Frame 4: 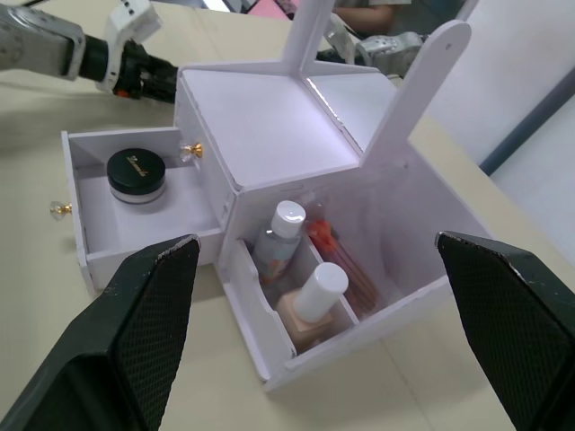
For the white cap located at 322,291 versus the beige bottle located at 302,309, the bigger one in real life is the beige bottle.
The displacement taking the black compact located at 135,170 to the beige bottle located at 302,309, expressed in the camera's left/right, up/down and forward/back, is 15.6 cm to the right, 10.9 cm down and 8.7 cm back.
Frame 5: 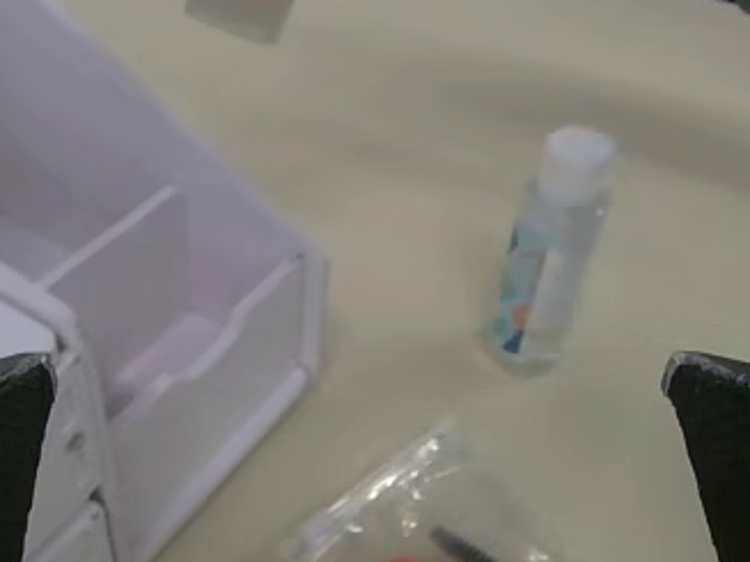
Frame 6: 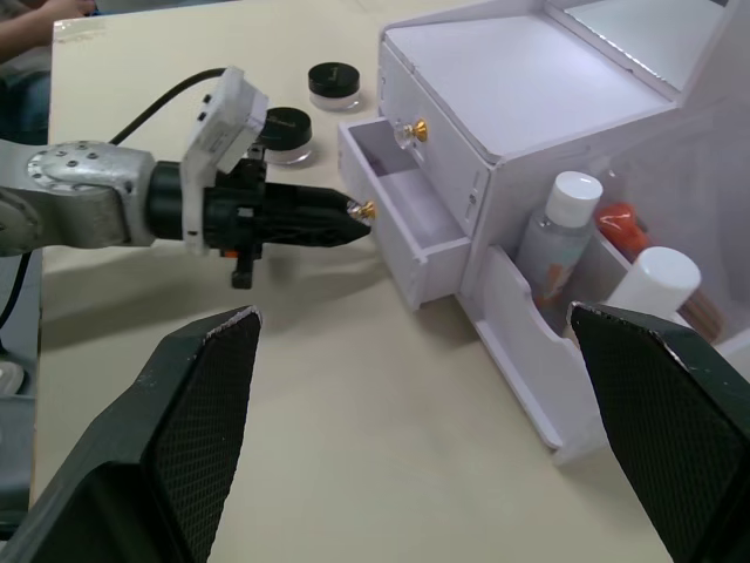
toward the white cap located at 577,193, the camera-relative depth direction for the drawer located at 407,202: closer
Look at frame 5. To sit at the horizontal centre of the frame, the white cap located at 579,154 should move left.
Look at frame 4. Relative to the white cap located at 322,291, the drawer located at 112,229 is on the left in the image.
